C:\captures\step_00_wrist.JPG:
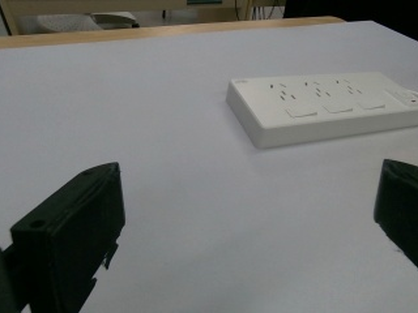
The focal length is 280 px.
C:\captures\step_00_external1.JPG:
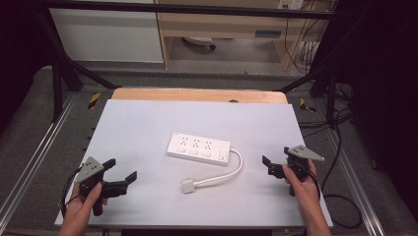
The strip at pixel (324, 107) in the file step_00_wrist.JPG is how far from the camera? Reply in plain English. I'd say 0.279 m.
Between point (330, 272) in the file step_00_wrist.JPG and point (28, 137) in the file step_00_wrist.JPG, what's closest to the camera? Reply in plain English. Pretty sure it's point (330, 272) in the file step_00_wrist.JPG.
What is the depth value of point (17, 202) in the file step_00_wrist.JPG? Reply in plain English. The camera is 0.192 m from point (17, 202) in the file step_00_wrist.JPG.
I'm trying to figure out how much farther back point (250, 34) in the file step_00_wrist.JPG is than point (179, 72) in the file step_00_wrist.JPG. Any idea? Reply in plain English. By about 0.128 m.
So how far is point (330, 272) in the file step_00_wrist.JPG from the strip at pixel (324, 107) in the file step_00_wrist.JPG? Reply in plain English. ~0.164 m
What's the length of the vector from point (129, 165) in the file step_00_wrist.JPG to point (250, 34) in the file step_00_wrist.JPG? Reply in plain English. approx 0.357 m
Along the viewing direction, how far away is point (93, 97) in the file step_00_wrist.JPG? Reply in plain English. Around 0.293 m.
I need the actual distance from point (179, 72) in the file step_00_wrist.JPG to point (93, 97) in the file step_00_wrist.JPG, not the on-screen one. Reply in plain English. Best guess: 0.109 m.
